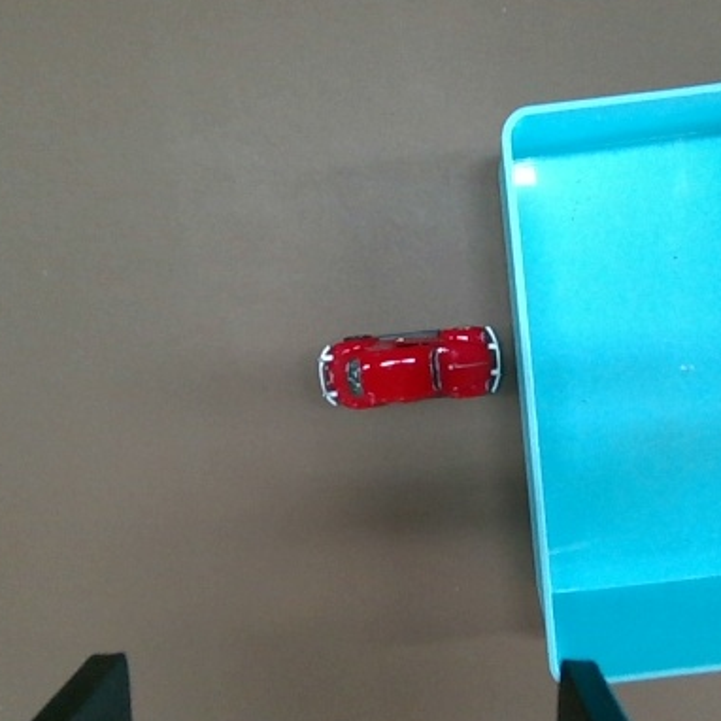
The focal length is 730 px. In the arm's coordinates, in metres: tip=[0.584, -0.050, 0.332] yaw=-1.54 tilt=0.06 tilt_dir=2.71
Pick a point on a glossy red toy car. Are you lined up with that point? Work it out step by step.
Glossy red toy car: pixel (367, 370)
Going straight down, the gripper lands at: (391, 416)
Offset right in the image ≈ -0.014 m
Offset up in the image ≈ 0.035 m
Image right, in the arm's axes = (cos(yaw), sin(yaw)) = (cos(-1.54), sin(-1.54)) = (0.031, -1.000)
Image up, in the arm's axes = (-sin(yaw), cos(yaw)) = (1.000, 0.031)
Move = offset right × image right + offset up × image up = -0.014 × (0.031, -1.000) + 0.035 × (1.000, 0.031) = (0.035, 0.015) m
New position = tip + move = (0.584, -0.050) + (0.035, 0.015) = (0.619, -0.035) m
Distance to move = √(0.035² + 0.015²) = 0.038 m
Lined up (within 0.02 m)? 0.038 ≥ 0.02, so no
